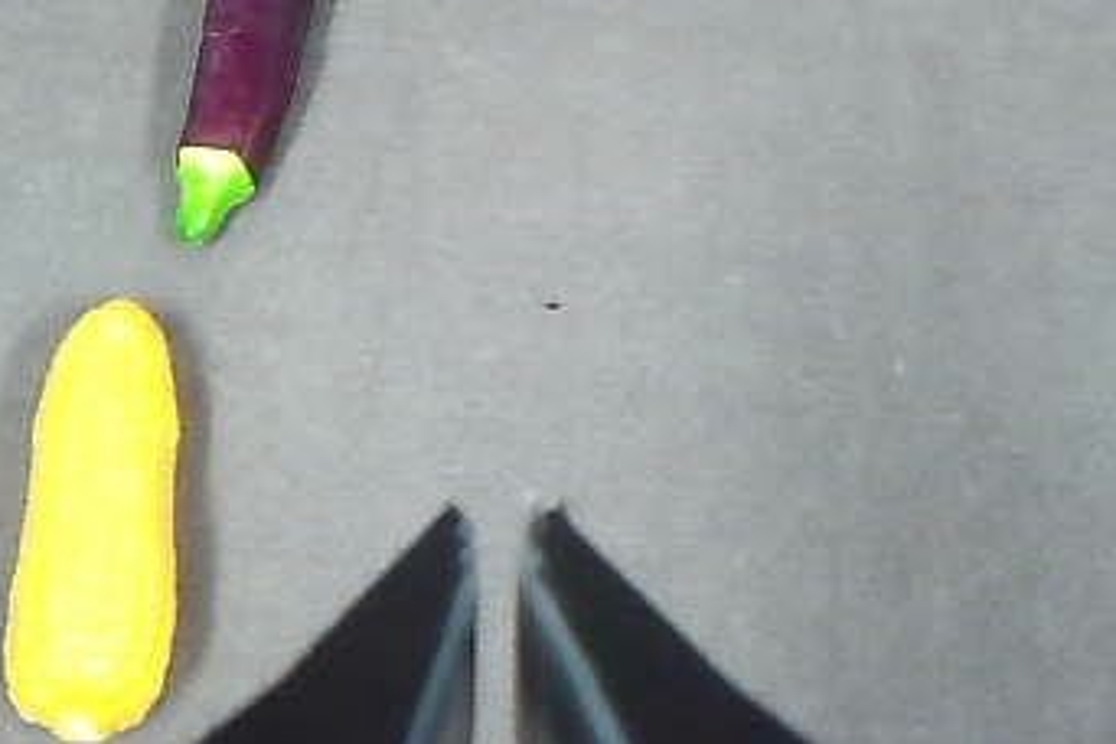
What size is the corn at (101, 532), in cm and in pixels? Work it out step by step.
Physical size ≈ 13.0 cm
Opposite edges: (77, 742), (128, 302)
Size in the image = √((128 − 77)² + (742 − 302)²) = 443 px
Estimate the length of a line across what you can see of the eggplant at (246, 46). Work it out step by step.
Physical size ≈ 3.4 cm
Opposite edges: (204, 40), (301, 54)
Size in the image = √((301 − 204)² + (54 − 40)²) = 98 px
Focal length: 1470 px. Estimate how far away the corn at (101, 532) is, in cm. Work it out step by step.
Depth = focal length × physical size ÷ size in the image = 1470 × 13.0 ÷ 443 = 43.1 cm
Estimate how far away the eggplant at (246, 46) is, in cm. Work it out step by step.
Depth = focal length × physical size ÷ size in the image = 1470 × 3.4 ÷ 98 = 51.0 cm
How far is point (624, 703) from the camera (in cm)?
9.2
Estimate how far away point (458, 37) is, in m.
0.564
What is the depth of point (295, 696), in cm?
9.2
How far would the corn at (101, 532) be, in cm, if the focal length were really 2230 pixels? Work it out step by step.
Depth = focal length × physical size ÷ size in the image = 2230 × 13.0 ÷ 443 = 65.4 cm
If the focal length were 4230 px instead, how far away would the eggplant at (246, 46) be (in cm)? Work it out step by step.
Depth = focal length × physical size ÷ size in the image = 4230 × 3.4 ÷ 98 = 146.8 cm
